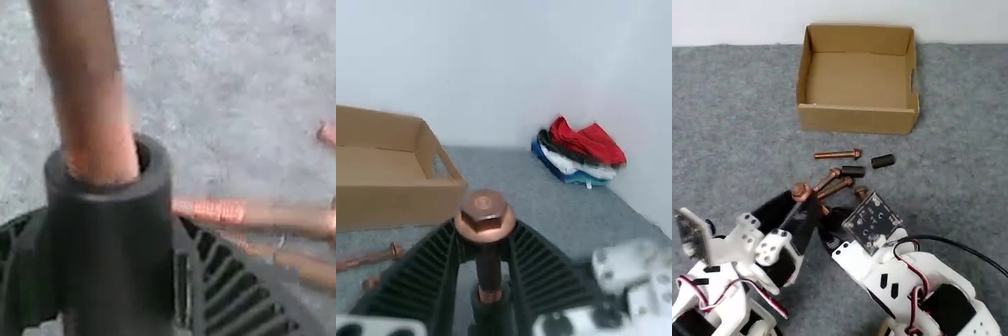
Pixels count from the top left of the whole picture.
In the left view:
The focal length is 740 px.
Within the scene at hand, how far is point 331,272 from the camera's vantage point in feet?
0.907

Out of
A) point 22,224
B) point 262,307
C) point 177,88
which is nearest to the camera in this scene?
point 262,307

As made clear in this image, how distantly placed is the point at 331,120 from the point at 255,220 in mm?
70

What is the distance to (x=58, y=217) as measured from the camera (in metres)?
0.117

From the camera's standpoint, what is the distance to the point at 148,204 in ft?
0.375

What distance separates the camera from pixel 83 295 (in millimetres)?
122

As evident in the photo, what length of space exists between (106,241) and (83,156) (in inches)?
0.53

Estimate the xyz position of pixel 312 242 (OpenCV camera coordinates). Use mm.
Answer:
(56, 29, 296)

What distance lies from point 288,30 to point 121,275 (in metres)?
0.256

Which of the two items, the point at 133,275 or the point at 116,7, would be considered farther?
the point at 116,7

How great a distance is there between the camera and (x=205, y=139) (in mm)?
313

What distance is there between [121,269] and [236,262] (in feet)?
0.059

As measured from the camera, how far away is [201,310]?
0.349ft

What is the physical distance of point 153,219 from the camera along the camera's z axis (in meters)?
0.116

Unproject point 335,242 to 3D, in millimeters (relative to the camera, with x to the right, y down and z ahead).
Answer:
(63, 28, 289)

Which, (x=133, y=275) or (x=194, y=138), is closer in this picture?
(x=133, y=275)

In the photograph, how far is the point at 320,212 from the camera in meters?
0.289
